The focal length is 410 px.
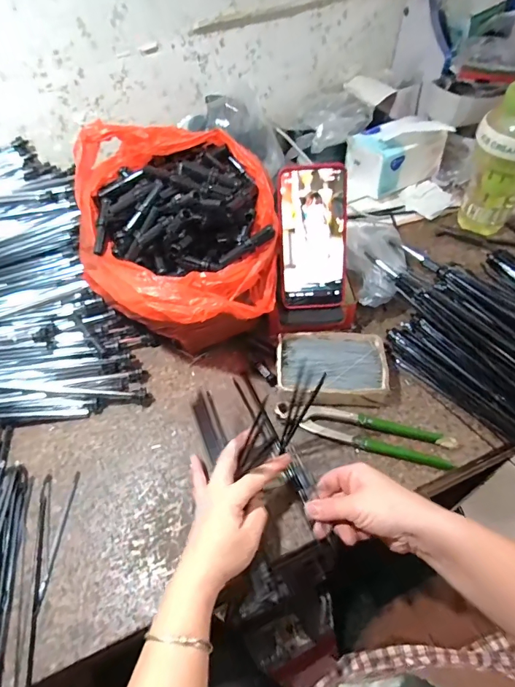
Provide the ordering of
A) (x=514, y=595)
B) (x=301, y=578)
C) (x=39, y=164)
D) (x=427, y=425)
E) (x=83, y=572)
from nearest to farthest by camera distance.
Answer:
(x=514, y=595) < (x=83, y=572) < (x=427, y=425) < (x=39, y=164) < (x=301, y=578)

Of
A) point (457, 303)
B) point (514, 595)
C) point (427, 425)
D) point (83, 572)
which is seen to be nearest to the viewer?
point (514, 595)

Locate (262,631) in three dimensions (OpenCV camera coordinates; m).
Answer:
(0.012, 0.704, 0.997)

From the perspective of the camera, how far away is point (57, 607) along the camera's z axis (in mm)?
384

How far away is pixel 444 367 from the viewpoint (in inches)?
19.95

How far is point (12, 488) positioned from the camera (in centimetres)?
45.1

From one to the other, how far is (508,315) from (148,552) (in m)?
0.507

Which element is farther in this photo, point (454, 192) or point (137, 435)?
point (454, 192)

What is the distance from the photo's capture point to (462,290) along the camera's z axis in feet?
1.801

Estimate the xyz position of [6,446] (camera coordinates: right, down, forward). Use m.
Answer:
(-0.295, 0.122, 0.481)

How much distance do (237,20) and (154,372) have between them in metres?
0.546

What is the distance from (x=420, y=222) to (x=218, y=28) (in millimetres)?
449

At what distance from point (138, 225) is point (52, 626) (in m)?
0.418

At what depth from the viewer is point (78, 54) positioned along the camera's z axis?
1.903 feet

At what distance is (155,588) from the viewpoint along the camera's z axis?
390 millimetres

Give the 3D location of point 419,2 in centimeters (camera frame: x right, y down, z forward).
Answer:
(27.9, -58.9, 70.4)

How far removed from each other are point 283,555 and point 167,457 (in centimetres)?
16.5

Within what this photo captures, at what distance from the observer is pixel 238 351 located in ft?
1.816

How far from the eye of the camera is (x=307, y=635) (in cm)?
99.6

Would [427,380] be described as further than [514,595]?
Yes

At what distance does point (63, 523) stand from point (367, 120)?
0.726 m

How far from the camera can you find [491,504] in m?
1.148

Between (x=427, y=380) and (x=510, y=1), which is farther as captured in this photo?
(x=510, y=1)
